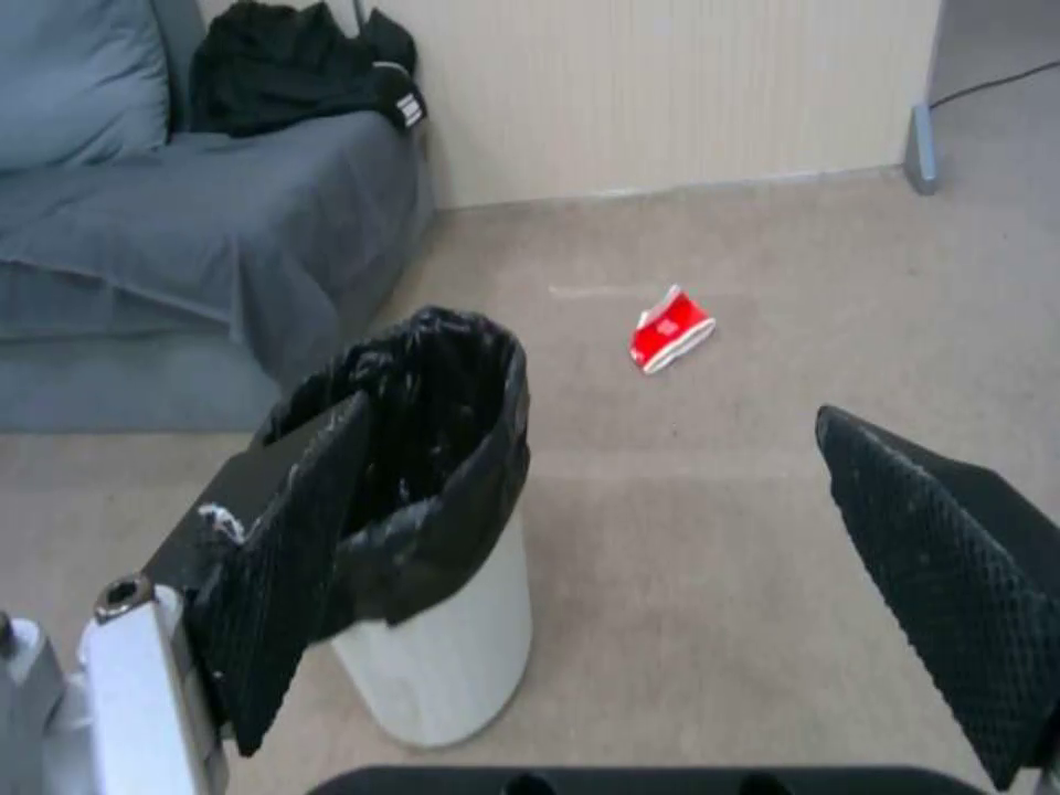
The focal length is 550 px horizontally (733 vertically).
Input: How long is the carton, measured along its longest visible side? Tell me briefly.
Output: It comes to about 14.6 centimeters.
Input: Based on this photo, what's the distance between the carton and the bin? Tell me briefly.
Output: 61.5 centimeters
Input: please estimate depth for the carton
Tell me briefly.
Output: It's about 92.4 centimeters away.
